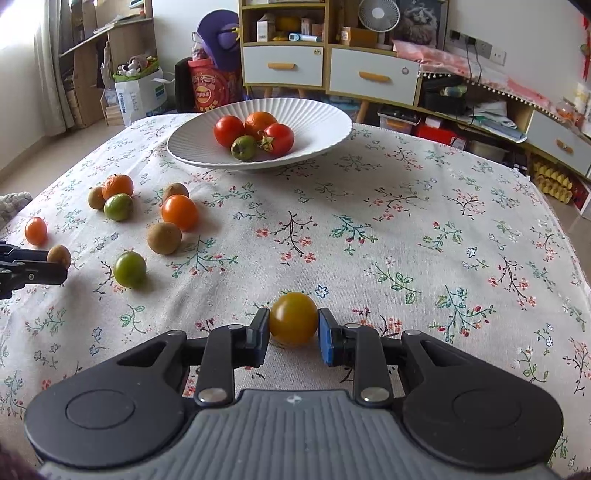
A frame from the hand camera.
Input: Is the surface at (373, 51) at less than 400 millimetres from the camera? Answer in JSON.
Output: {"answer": false}
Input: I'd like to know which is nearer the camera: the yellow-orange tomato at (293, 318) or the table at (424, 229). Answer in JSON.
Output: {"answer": "yellow-orange tomato"}
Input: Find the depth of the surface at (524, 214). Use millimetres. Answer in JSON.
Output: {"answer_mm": 250}
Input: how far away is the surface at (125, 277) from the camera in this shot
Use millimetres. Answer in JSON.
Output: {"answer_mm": 174}
